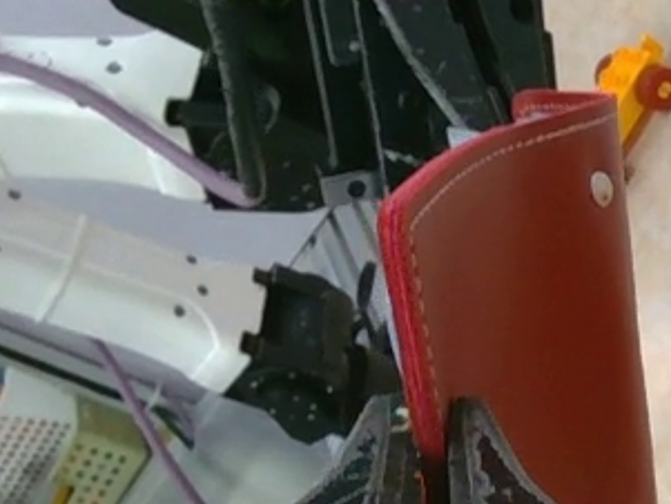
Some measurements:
Checking the point at (125, 299) against the point at (415, 315), the farther from the camera turns out to be the point at (125, 299).
Comparing the point at (444, 34) with the point at (560, 415), the object at greater depth is the point at (444, 34).
In the depth comparison of the point at (244, 487) and the point at (438, 34), the closer one is the point at (438, 34).
The Euclidean distance from the point at (444, 34) to the point at (560, 415) measures 12.8cm.
The depth at the point at (640, 498) is 18.3cm.
